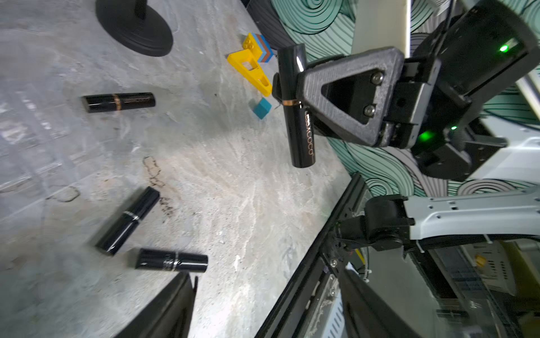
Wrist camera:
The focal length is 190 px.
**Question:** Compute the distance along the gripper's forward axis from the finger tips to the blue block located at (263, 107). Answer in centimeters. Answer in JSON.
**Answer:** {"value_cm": 38.7}

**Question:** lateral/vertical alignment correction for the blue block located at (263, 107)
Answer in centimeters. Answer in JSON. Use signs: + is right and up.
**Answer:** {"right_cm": -0.7, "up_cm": 1.6}

